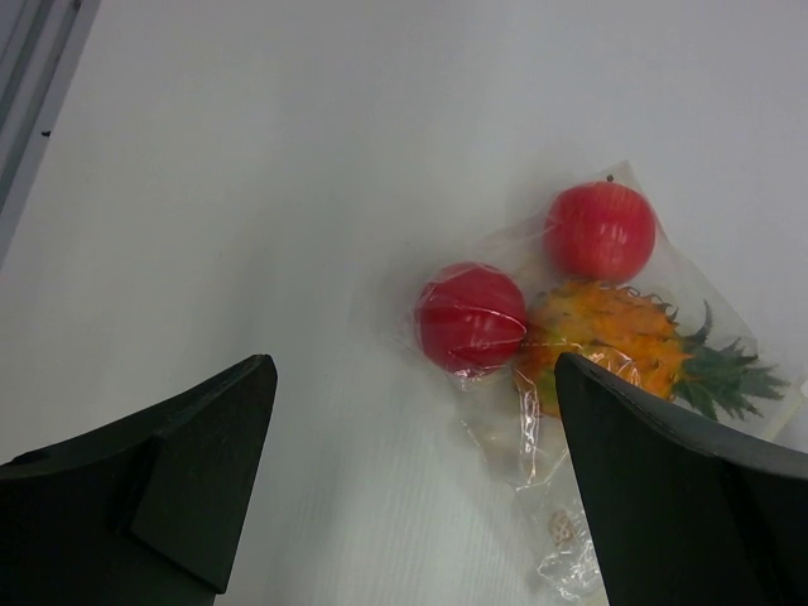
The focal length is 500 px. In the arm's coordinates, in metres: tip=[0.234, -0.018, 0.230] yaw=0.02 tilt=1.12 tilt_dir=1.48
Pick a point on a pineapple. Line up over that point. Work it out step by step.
Pineapple: pixel (621, 328)
Spot straight below the gripper: (351, 400)
Offset right in the image ≈ 0.153 m
Offset up in the image ≈ 0.038 m
Image right, in the arm's axes = (cos(yaw), sin(yaw)) = (cos(0.02), sin(0.02)) = (1.000, 0.020)
Image up, in the arm's axes = (-sin(yaw), cos(yaw)) = (-0.020, 1.000)
Move = offset right · image right + offset up · image up = 0.153 · (1.000, 0.020) + 0.038 · (-0.020, 1.000) = (0.152, 0.041) m
New position = tip + move = (0.234, -0.018) + (0.152, 0.041) = (0.386, 0.023) m
Distance to move = √(0.152² + 0.041²) = 0.157 m
Lined up already (within 0.02 m)? 0.157 ≥ 0.02, so no
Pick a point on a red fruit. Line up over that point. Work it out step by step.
Red fruit: pixel (601, 224)
Spot straight below the gripper: (351, 400)
Offset right in the image ≈ 0.163 m
Offset up in the image ≈ 0.118 m
Image right, in the arm's axes = (cos(yaw), sin(yaw)) = (cos(0.02), sin(0.02)) = (1.000, 0.020)
Image up, in the arm's axes = (-sin(yaw), cos(yaw)) = (-0.020, 1.000)
Move = offset right · image right + offset up · image up = 0.163 · (1.000, 0.020) + 0.118 · (-0.020, 1.000) = (0.161, 0.121) m
New position = tip + move = (0.234, -0.018) + (0.161, 0.121) = (0.395, 0.103) m
Distance to move = √(0.161² + 0.121²) = 0.201 m
Lined up already (within 0.02 m)? 0.201 ≥ 0.02, so no
